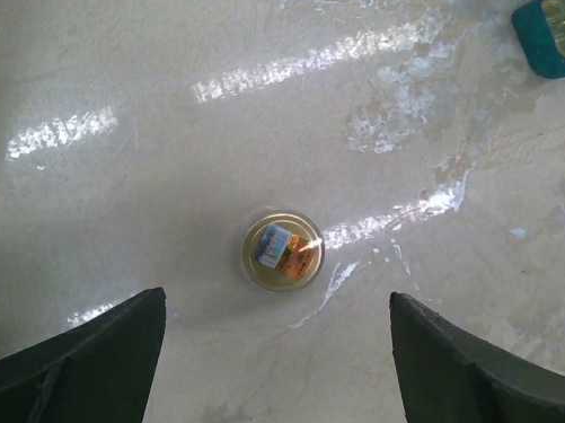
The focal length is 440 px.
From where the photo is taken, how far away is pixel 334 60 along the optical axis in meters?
0.203

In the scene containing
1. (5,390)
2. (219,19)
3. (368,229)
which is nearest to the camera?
(5,390)

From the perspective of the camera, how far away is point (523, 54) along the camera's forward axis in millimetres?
217

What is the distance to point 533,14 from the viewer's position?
0.198m

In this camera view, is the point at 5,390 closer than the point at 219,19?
Yes

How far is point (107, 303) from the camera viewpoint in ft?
0.665

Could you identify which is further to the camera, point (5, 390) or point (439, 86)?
point (439, 86)

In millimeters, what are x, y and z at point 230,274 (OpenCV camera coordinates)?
(-25, 30, 210)

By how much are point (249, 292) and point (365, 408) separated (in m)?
0.092

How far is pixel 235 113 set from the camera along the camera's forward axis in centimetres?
20.0

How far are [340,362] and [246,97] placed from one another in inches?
5.49

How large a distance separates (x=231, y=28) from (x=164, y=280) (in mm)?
117

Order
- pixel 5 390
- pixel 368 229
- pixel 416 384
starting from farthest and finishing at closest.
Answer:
pixel 368 229, pixel 416 384, pixel 5 390

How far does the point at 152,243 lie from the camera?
202 mm

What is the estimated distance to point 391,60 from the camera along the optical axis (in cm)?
20.7

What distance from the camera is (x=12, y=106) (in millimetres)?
186

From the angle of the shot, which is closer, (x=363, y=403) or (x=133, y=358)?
(x=133, y=358)

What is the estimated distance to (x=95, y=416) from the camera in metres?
0.096

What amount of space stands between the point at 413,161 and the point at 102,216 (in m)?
0.148

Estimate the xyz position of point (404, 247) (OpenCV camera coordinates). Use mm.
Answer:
(62, 18, 221)

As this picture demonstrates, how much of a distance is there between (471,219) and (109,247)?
178 millimetres

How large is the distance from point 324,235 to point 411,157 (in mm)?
57

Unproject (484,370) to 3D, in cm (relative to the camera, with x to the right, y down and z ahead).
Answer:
(3.8, 3.0, 7.9)
